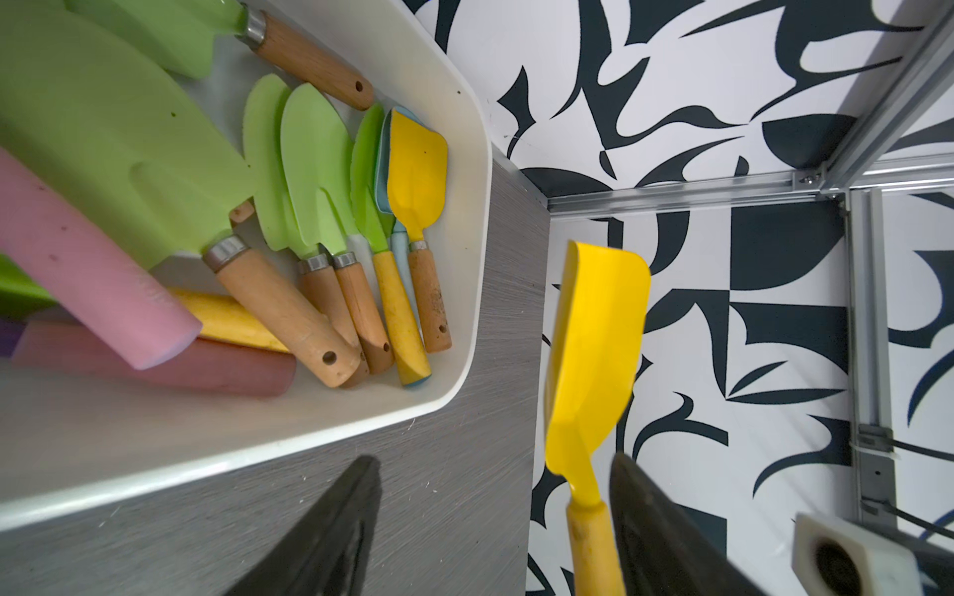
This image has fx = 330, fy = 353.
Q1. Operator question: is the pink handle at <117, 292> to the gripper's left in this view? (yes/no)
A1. Yes

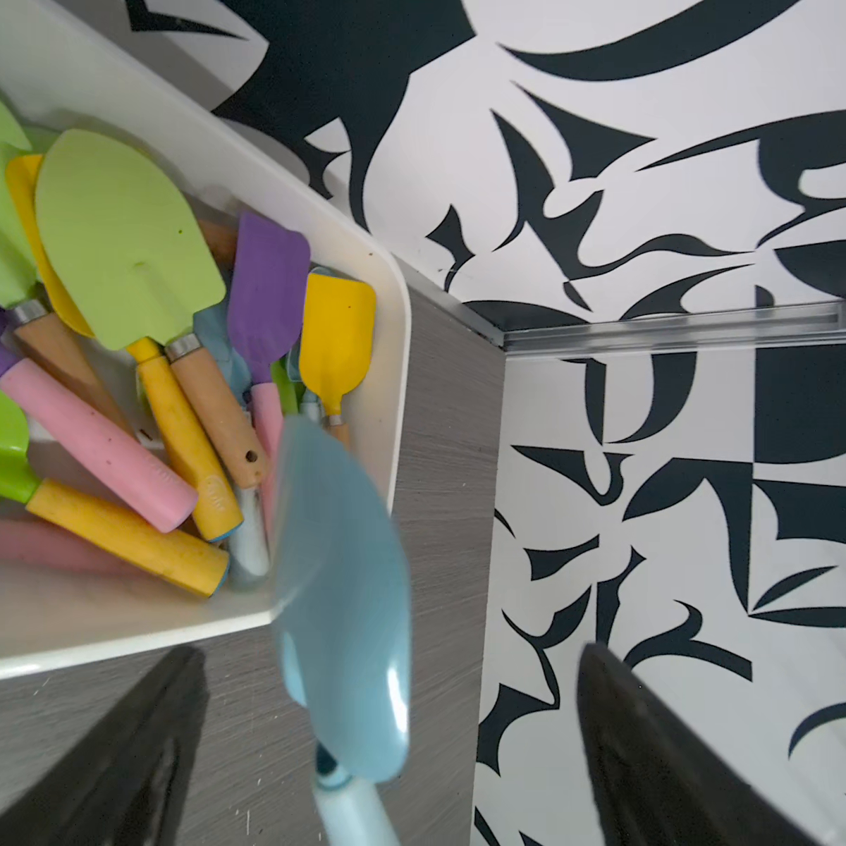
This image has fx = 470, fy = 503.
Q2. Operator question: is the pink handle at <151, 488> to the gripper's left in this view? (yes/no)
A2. Yes

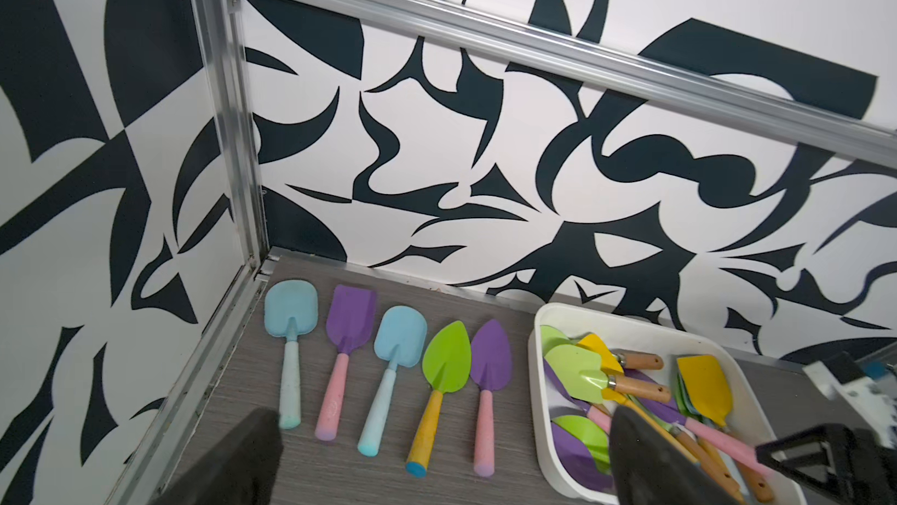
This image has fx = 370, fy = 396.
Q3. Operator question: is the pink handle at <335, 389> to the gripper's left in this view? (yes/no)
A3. Yes

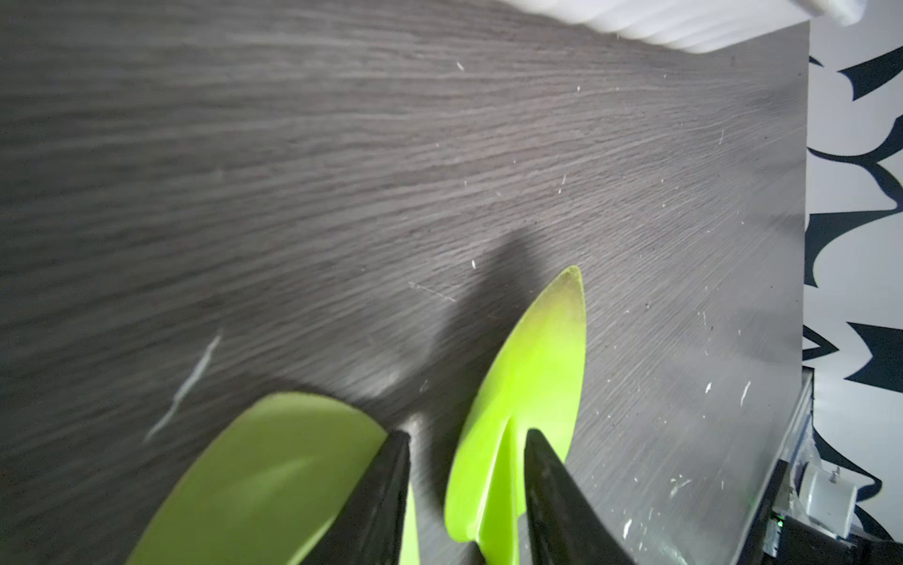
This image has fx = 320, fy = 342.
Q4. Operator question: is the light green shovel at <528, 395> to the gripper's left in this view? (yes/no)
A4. No

